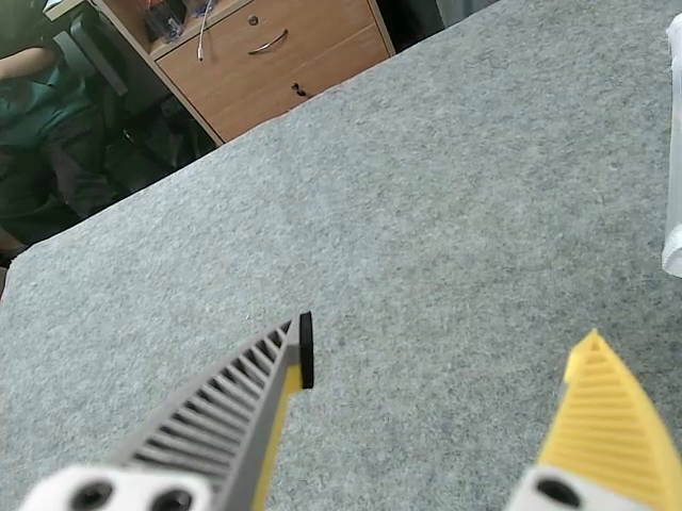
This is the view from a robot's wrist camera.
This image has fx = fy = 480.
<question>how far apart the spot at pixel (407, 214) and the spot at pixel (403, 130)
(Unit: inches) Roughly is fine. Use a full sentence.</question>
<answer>The actual distance between the spot at pixel (407, 214) and the spot at pixel (403, 130) is close to 4 in.</answer>
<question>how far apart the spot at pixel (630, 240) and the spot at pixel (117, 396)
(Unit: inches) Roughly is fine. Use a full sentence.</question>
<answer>The actual distance between the spot at pixel (630, 240) and the spot at pixel (117, 396) is close to 16 in.</answer>
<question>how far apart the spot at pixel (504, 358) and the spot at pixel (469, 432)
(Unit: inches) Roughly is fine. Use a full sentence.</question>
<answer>The actual distance between the spot at pixel (504, 358) and the spot at pixel (469, 432) is close to 2 in.</answer>
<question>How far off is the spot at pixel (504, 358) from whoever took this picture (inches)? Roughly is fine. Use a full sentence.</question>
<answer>The scene depth at the spot at pixel (504, 358) is 12 in.</answer>
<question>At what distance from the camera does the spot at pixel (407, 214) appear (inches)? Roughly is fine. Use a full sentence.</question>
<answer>Relative to the camera, the spot at pixel (407, 214) sits at a depth of 15 in.</answer>
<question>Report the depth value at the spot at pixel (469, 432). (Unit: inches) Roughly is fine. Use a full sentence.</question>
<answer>Measured from the camera, the spot at pixel (469, 432) is 11 in away.</answer>
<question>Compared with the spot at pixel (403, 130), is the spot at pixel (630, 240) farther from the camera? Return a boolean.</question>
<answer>False</answer>
